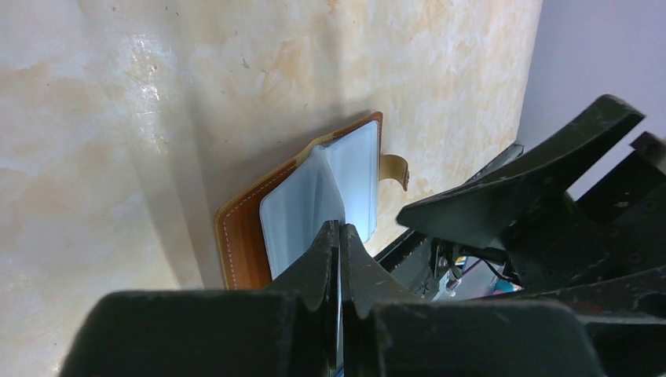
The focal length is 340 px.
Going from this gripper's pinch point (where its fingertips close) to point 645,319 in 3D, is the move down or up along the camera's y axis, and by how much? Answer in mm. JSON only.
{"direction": "down", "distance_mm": 24}

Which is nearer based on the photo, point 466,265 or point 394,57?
point 394,57

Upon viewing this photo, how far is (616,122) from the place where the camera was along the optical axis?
0.154 m

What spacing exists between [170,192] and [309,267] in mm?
90

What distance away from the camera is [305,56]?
0.626 feet

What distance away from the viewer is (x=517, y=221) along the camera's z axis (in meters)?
0.192

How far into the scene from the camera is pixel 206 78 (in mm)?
150

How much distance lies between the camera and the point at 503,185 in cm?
17.4

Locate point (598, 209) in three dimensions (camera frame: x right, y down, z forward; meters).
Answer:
(0.135, 0.011, 0.174)

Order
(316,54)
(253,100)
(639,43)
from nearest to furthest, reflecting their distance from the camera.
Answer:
1. (253,100)
2. (316,54)
3. (639,43)

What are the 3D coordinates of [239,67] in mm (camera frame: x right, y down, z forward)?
(-47, -57, 161)

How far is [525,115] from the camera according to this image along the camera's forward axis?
667 millimetres

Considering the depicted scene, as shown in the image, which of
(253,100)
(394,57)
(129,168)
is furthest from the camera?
(394,57)

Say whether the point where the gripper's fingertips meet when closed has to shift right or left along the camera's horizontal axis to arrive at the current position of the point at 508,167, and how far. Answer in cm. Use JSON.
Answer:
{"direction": "right", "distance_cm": 9.1}

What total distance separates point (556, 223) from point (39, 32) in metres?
0.235

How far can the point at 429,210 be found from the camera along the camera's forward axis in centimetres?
18.4

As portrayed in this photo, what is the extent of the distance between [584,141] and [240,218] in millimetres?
173

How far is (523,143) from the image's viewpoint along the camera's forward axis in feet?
2.261

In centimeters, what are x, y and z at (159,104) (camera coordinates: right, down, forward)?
(-7.3, -3.4, 13.7)

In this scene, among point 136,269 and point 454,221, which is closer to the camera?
point 136,269

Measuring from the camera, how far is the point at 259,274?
196 millimetres

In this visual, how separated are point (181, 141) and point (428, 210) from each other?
0.127 m

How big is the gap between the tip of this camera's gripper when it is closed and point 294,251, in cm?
6.3

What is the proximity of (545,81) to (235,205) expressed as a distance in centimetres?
65.9

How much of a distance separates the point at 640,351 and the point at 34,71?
0.234 meters

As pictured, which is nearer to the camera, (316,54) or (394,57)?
(316,54)

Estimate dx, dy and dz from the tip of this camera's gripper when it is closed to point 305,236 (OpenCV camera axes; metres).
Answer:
(-0.020, 0.010, 0.057)
